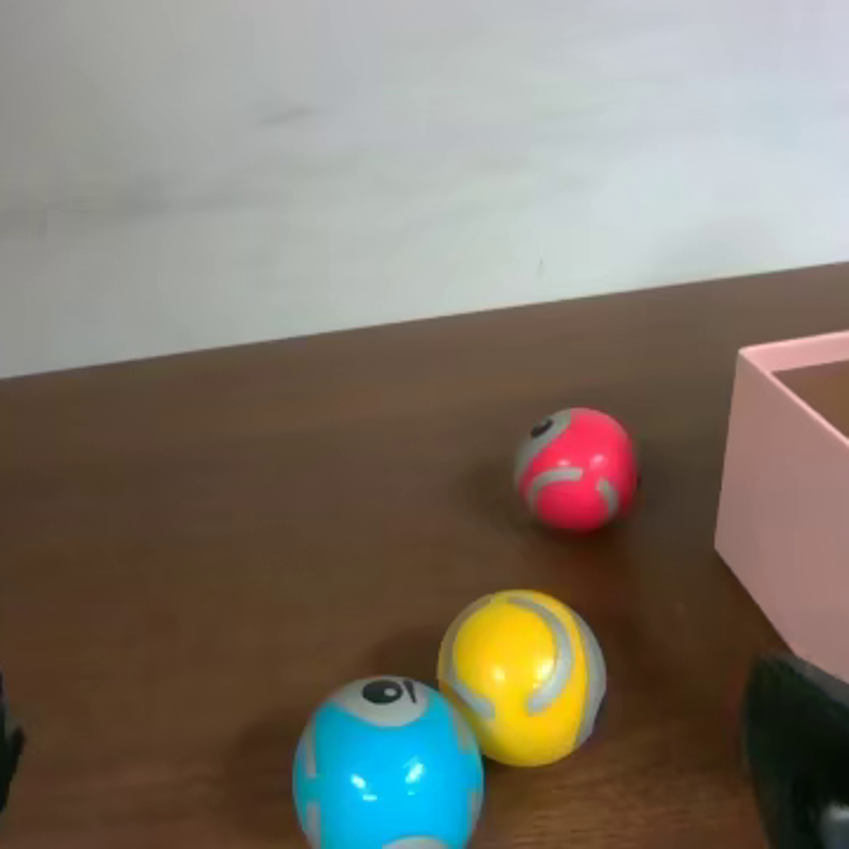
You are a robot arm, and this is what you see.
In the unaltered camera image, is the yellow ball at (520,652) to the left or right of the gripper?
right
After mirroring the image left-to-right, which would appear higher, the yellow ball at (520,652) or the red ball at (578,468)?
the red ball
